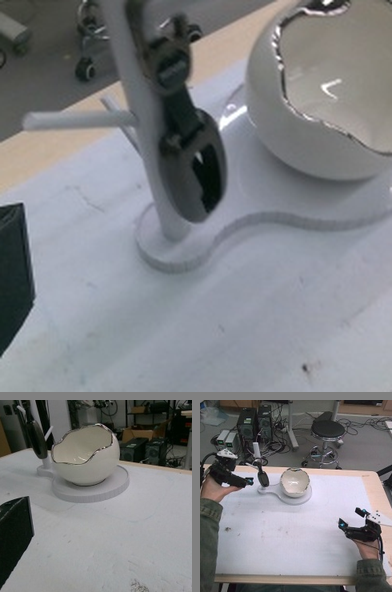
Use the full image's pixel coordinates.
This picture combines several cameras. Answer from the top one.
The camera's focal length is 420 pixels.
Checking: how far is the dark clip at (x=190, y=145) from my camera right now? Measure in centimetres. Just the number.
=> 20.6
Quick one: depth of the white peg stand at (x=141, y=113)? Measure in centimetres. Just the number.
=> 19.3
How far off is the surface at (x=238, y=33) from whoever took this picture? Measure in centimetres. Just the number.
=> 45.9
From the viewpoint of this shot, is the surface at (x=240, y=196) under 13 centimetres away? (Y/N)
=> N
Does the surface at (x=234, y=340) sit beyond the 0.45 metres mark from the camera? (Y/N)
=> N
